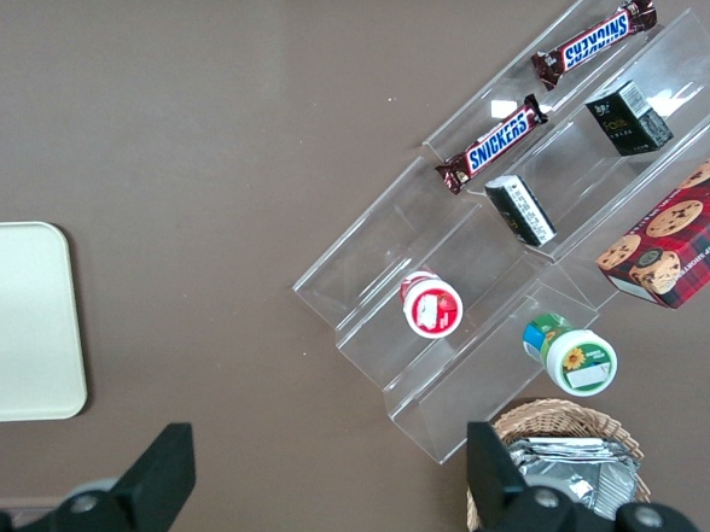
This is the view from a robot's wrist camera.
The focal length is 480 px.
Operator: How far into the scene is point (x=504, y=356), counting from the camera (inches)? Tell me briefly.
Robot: Seen from the camera, point (x=504, y=356) lies at a depth of 20.2 inches.
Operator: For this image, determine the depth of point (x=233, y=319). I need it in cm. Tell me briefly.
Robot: Point (x=233, y=319) is at a depth of 60.6 centimeters.
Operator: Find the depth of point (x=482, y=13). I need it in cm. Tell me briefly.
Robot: In camera coordinates, point (x=482, y=13) has a depth of 55.8 centimeters.
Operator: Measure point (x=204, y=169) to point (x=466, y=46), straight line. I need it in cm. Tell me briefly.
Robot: A string stretched from point (x=204, y=169) to point (x=466, y=46) would measure 34.4 centimeters.
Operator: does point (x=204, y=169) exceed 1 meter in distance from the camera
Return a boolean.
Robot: False
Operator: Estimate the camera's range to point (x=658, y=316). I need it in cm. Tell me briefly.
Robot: The estimated depth of point (x=658, y=316) from the camera is 60.9 centimeters.
